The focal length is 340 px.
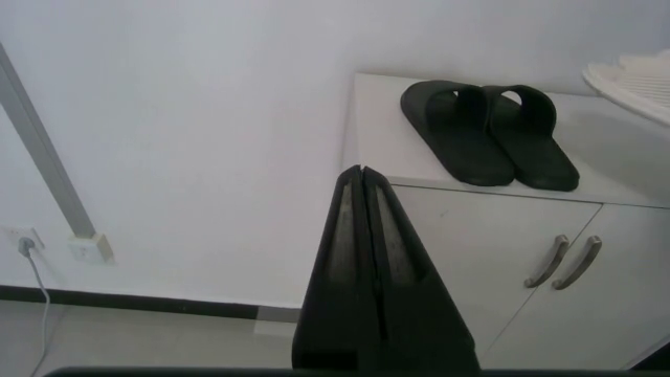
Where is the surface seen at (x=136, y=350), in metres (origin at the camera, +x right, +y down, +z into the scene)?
(-0.460, 0.369, 0.785)

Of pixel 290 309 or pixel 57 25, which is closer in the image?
pixel 57 25

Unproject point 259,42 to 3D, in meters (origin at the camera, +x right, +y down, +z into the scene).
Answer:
(-0.104, -0.210, 0.472)

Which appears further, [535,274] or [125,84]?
[125,84]

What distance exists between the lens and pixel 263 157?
580 millimetres

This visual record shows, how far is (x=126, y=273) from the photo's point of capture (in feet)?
2.520

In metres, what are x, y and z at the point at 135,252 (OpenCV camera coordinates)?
(-0.425, 0.130, 0.724)

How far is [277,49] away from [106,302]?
75.2 centimetres

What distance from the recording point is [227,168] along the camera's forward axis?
0.593 meters

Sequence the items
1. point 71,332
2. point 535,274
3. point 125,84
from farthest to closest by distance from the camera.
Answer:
point 71,332
point 125,84
point 535,274

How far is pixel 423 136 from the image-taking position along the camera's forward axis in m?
0.339

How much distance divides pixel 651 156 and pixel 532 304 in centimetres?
22.4

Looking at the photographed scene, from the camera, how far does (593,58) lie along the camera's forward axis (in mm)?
494

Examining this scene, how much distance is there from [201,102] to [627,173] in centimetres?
55.4

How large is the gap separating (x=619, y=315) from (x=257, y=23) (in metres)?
0.616

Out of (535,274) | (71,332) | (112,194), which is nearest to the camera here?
(535,274)

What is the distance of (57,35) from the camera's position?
463mm

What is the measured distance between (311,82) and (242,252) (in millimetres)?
400

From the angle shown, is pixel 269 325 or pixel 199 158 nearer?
pixel 199 158

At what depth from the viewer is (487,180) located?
290 mm

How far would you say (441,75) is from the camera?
502mm

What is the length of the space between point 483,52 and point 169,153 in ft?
1.711

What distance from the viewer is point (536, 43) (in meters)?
0.479
